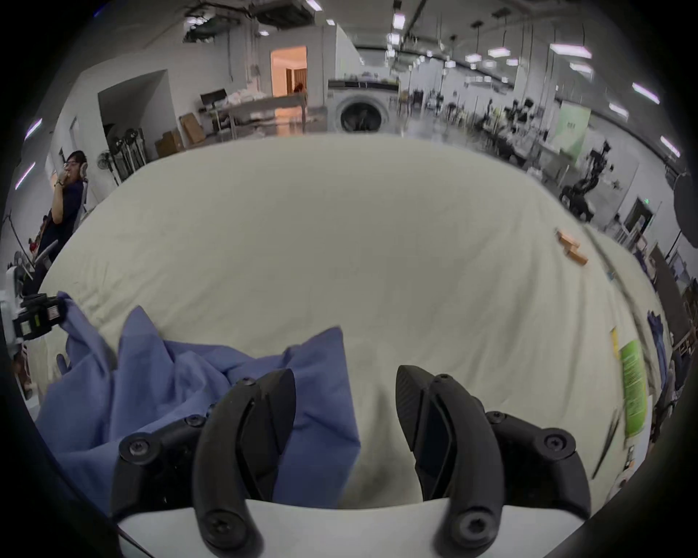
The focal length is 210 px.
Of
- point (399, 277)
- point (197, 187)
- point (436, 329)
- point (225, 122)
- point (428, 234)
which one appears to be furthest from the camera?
point (225, 122)

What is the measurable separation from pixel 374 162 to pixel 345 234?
0.275 meters

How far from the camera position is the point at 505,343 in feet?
0.551

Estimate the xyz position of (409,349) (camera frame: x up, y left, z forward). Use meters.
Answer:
(-0.060, -0.052, 0.167)

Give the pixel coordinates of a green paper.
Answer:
(632, 389)

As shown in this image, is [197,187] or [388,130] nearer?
[197,187]

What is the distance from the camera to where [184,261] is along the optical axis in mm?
218

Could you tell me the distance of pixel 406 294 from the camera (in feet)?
0.651

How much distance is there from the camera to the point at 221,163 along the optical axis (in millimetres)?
458

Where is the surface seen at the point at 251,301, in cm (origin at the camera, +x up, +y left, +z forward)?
(-2.2, 9.6, 18.7)

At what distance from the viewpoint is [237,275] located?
0.675 ft

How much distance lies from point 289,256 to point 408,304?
0.137 meters

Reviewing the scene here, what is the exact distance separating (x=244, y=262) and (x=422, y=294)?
198 mm

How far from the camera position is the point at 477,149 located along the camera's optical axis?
3.272 m

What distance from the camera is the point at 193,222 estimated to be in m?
0.272

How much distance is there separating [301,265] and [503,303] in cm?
23.2

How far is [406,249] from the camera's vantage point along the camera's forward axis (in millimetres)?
234

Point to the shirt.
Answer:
(170, 378)

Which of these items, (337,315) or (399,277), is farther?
(399,277)
